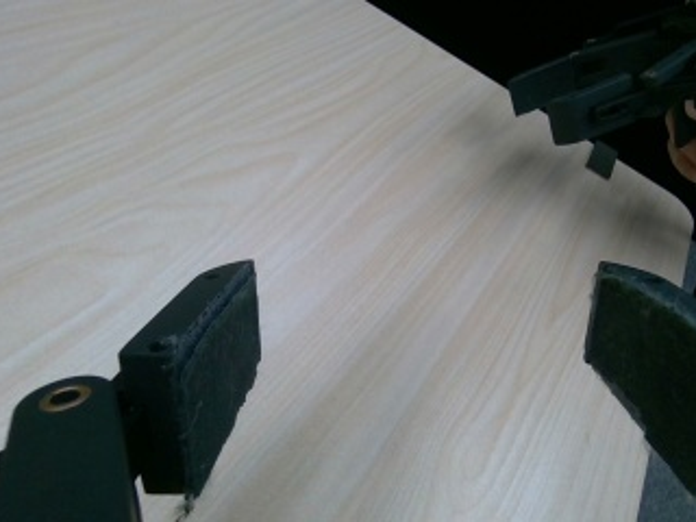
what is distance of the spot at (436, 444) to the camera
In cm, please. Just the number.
19.1

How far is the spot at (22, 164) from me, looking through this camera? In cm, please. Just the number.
22.6

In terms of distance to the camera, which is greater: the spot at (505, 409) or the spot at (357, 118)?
spot at (357, 118)

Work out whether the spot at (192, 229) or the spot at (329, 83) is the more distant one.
spot at (329, 83)

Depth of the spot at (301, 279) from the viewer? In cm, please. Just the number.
22.5

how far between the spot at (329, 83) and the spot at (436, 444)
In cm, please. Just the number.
24.8

